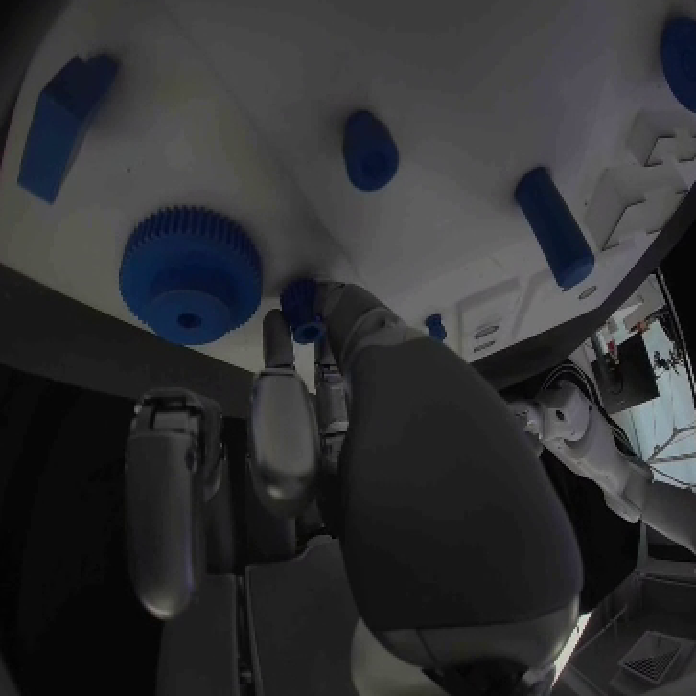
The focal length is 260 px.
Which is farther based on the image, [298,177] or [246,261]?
[246,261]

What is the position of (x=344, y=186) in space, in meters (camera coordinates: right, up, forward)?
(-0.002, 0.042, 0.078)

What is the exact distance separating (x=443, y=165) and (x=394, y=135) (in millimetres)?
21

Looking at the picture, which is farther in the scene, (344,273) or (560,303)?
(560,303)

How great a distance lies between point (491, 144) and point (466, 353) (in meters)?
0.216

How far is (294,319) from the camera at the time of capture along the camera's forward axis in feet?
0.413

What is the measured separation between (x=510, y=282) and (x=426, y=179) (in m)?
0.128

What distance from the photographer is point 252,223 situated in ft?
0.312

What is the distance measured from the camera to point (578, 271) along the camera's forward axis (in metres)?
0.068

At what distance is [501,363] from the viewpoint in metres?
0.368

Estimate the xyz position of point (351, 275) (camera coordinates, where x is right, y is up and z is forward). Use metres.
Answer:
(0.002, 0.030, 0.133)

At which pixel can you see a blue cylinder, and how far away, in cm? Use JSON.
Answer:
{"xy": [553, 227], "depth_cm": 7.2}

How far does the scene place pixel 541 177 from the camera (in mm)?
76

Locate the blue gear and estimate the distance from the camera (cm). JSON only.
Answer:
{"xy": [190, 275], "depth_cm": 8.5}

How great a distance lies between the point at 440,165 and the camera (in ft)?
0.250

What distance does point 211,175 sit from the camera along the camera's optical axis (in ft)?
0.245

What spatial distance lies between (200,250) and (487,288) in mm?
180

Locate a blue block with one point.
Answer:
(68, 119)

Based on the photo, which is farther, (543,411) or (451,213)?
(543,411)

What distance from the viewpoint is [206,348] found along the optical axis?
15.2cm

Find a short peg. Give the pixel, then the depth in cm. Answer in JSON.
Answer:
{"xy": [369, 150], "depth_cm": 5.7}
